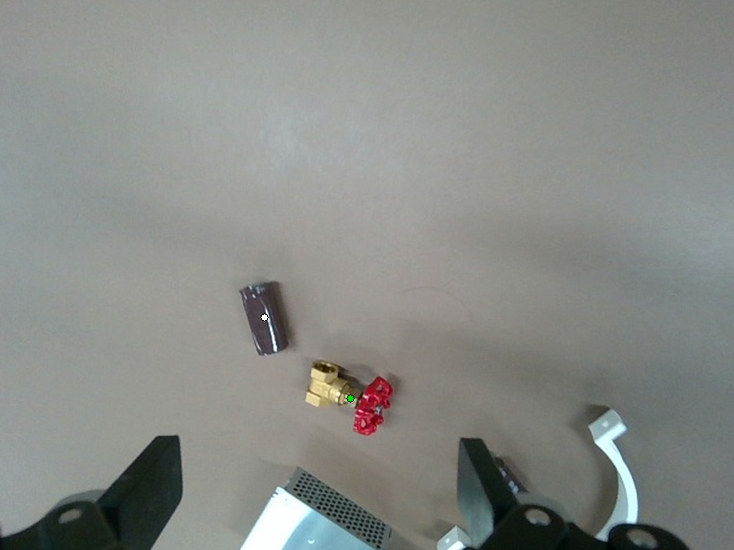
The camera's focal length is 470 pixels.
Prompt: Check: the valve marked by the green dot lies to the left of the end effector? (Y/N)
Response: N

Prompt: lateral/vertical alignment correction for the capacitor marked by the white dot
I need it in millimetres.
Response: left by 63 millimetres and up by 13 millimetres

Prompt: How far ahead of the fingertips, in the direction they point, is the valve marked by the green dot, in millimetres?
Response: 236 millimetres

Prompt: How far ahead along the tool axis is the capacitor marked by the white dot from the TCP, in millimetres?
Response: 245 millimetres

